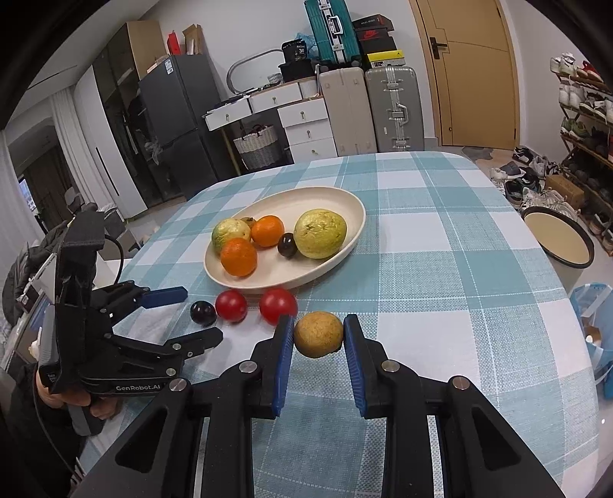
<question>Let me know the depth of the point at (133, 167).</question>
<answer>2308 mm</answer>
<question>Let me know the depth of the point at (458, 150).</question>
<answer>1812 mm</answer>
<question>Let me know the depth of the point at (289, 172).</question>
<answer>497 mm</answer>
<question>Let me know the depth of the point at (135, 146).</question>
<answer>2069 mm</answer>
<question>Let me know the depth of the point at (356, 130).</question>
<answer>1545 mm</answer>
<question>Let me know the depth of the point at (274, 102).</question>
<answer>1489 mm</answer>
